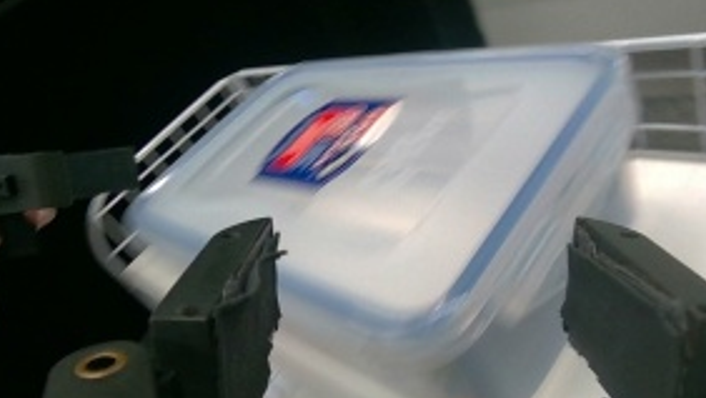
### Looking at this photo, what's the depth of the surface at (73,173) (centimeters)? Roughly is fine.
28 cm

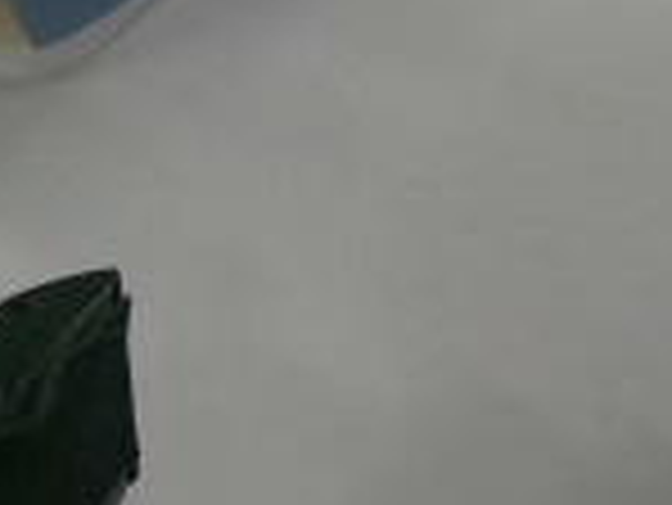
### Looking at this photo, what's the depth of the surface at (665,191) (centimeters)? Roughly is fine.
15 cm

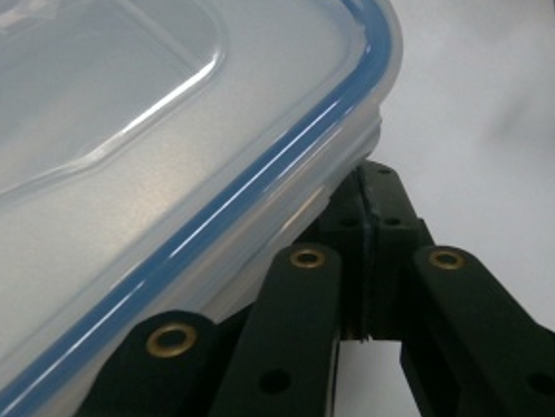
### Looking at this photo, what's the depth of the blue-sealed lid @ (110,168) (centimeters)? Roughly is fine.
12 cm

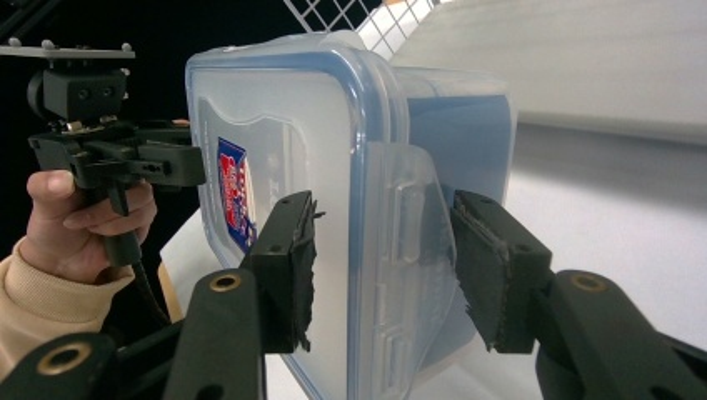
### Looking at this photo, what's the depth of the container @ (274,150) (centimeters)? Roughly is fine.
16 cm

